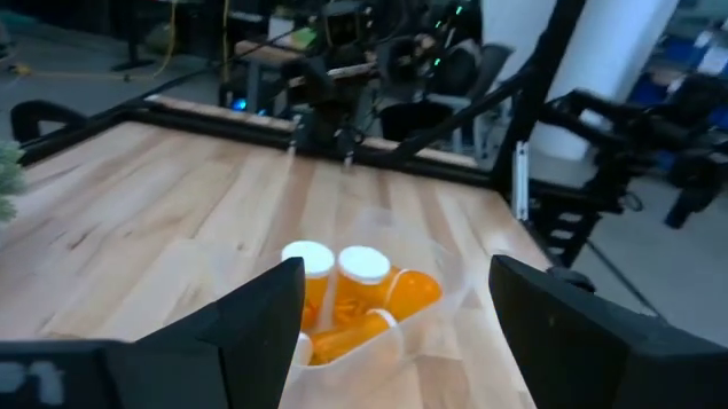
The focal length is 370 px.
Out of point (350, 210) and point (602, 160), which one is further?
point (602, 160)

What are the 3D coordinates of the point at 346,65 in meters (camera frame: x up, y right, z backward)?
(0.191, -0.024, -0.513)

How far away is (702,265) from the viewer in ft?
8.13

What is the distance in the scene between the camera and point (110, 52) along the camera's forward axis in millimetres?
3831

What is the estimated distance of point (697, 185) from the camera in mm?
595

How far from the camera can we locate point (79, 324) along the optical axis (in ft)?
1.00

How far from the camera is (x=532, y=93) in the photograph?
0.67 m

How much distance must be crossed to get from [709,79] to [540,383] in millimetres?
808

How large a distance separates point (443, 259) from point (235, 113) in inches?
23.89

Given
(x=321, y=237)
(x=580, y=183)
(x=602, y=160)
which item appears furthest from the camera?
(x=580, y=183)

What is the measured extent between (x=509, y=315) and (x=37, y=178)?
59.9 centimetres

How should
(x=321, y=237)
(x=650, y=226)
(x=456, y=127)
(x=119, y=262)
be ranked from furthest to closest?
1. (x=650, y=226)
2. (x=456, y=127)
3. (x=321, y=237)
4. (x=119, y=262)

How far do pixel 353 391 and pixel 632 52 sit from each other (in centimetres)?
406.4

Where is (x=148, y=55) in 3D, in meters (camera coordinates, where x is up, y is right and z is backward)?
(1.559, -2.255, -3.891)

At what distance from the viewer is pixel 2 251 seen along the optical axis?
1.173 feet

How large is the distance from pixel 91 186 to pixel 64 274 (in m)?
0.18

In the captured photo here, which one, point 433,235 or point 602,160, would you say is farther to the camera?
point 602,160

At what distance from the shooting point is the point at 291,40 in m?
2.22

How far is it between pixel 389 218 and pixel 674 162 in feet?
1.63

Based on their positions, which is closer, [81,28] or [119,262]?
[119,262]

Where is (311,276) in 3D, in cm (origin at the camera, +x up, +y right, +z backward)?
(-6.0, -4.4, -31.0)

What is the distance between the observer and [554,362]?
7.4 cm

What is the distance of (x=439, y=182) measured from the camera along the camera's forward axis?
0.75 metres
